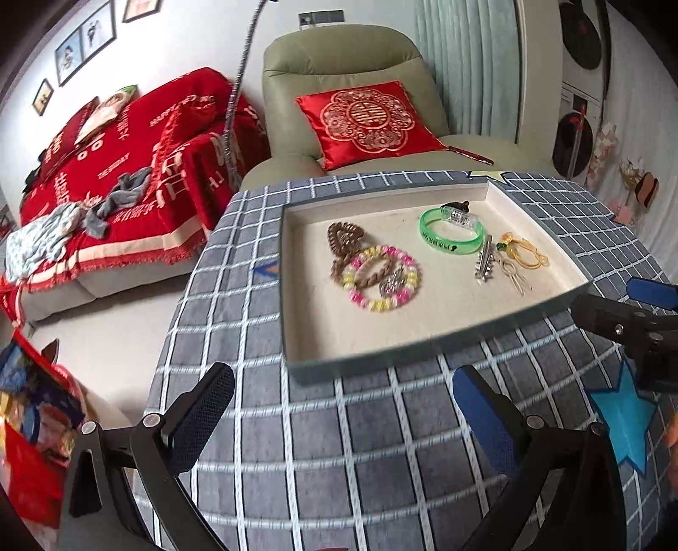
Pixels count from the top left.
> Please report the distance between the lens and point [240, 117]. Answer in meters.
approximately 1.03 m
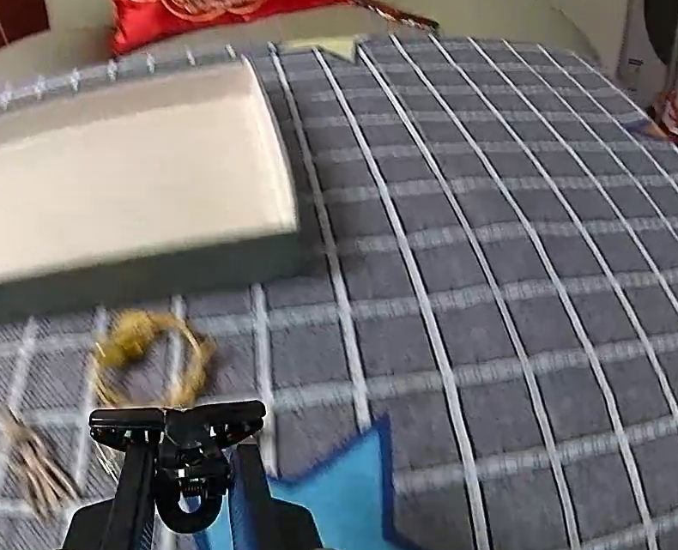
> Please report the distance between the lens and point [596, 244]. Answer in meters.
approximately 0.29 m
